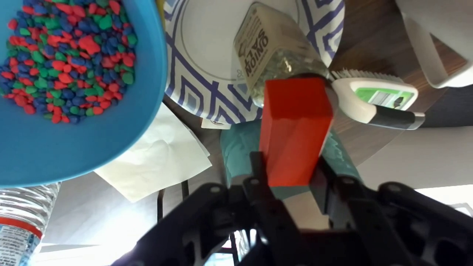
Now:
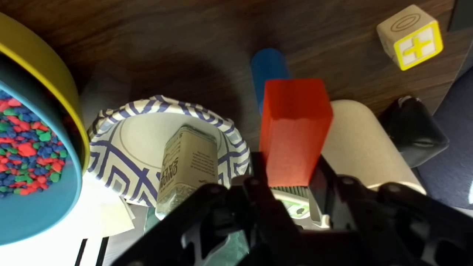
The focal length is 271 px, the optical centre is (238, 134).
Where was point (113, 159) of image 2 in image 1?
[180, 68]
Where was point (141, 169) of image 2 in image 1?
[210, 82]
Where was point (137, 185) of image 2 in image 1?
[211, 100]
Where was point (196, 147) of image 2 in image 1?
[278, 20]
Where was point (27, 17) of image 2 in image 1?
out of view
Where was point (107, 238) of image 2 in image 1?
[185, 182]
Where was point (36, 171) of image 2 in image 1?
[105, 77]
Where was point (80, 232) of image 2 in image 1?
[156, 182]
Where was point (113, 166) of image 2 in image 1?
[182, 77]
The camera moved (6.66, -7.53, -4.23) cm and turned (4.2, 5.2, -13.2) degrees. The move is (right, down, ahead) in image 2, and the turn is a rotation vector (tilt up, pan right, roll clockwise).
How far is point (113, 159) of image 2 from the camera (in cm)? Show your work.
Match in image 1: (180, 68)
Lens distortion: small
Corrected for the turn = (180, 68) rotated by (-4.2, -5.2, 13.2) degrees = (170, 73)
Parallax in y = 73 - 159 = -86 px
Pixels from centre = 73 - 134 = -61 px
Depth = (focal length × move down - pixels from centre × move ahead) / parallax = (271 × (-7.53) - (-61) × (-4.23)) / (-86) = (-2040.63 - 258.03) / (-86) = -2298.66 / (-86) = 26.7 cm
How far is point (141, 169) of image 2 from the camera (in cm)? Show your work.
Match in image 1: (210, 82)
Lens distortion: small
Corrected for the turn = (210, 82) rotated by (-4.2, -5.2, 13.2) degrees = (196, 94)
Parallax in y = 94 - 169 = -75 px
Pixels from centre = 94 - 134 = -40 px
Depth = (focal length × move down - pixels from centre × move ahead) / parallax = (271 × (-7.53) - (-40) × (-4.23)) / (-75) = (-2040.63 - 169.2) / (-75) = -2209.83 / (-75) = 29.5 cm
